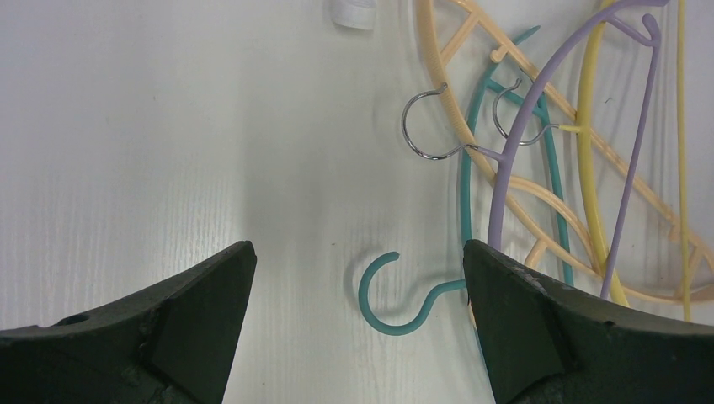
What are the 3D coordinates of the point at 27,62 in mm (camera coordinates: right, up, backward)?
(-206, 86, -222)

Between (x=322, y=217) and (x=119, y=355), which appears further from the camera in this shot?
(x=322, y=217)

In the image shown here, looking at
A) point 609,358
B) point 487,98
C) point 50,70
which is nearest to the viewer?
point 609,358

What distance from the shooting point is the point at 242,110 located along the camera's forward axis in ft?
0.83

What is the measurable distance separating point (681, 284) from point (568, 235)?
5.58 inches

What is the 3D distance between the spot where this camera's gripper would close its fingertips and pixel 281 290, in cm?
12.8

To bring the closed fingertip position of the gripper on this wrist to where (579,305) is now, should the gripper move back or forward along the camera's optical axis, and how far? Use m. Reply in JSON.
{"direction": "back", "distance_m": 0.068}

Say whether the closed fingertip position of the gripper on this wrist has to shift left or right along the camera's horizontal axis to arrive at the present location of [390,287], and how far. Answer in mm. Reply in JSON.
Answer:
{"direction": "right", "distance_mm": 23}

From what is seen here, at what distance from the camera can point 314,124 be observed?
264 mm

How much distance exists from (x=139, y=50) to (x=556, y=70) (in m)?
0.32

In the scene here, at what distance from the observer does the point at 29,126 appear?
0.22 metres

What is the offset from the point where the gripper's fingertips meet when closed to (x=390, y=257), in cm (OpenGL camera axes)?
(2.1, -2.0, -10.8)

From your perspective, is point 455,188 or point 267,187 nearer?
point 267,187

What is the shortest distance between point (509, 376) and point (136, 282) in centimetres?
22.8

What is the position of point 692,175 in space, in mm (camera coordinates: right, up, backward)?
(323, 27, -353)

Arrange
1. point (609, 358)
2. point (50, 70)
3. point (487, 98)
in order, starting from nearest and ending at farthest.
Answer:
point (609, 358) < point (50, 70) < point (487, 98)

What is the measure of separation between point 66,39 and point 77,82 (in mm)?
27

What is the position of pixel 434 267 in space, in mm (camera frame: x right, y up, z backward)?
(56, -50, -285)

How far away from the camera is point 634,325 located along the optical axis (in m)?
0.06

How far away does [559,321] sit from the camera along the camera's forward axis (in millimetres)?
78

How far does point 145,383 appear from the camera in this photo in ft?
0.24

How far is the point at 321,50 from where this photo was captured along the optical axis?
10.50 inches

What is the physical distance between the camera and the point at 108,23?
0.764 ft

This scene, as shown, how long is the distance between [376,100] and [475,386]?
24.0cm

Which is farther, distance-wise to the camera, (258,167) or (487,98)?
(487,98)

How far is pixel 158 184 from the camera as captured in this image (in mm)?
238

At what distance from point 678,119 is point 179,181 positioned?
0.45m
